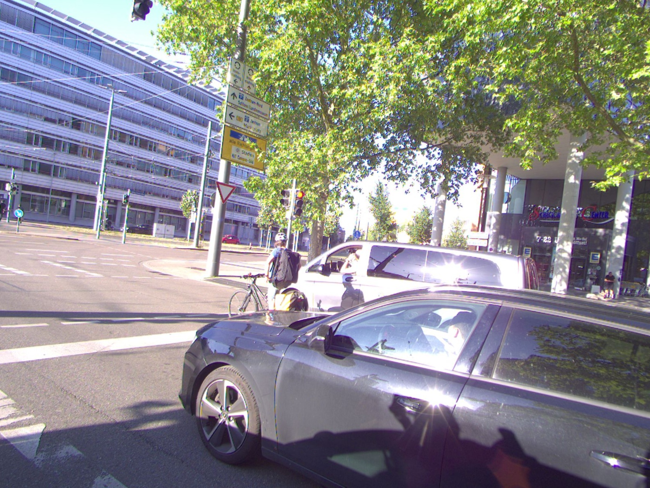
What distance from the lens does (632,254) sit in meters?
31.8

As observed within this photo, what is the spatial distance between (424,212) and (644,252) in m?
20.6

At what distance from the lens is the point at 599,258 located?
29.4 meters

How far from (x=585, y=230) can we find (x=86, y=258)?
3302 centimetres

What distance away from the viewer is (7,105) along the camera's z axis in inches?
1982

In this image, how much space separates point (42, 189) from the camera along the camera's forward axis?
5439cm

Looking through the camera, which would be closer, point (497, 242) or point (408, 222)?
point (497, 242)

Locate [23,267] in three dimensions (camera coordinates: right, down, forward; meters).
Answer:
(-8.37, 0.65, 11.56)

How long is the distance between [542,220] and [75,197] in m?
57.9

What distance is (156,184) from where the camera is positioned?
214 ft

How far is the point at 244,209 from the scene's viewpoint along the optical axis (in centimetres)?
8058

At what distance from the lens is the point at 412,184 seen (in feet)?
57.7

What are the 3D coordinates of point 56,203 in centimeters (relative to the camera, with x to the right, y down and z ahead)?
(-3845, -563, 5968)

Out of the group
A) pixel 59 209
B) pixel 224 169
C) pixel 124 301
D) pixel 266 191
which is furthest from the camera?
pixel 224 169

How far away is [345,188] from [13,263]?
35.1 ft

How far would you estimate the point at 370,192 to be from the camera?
39.1m

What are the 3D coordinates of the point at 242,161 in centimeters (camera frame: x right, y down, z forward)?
(-307, -298, 1528)

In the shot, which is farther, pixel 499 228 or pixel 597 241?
pixel 499 228

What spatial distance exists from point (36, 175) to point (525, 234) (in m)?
57.6

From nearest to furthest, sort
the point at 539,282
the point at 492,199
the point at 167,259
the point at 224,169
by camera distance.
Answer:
the point at 539,282 < the point at 167,259 < the point at 492,199 < the point at 224,169

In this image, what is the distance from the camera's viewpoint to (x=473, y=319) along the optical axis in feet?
7.75

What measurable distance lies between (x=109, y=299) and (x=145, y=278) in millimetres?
4386
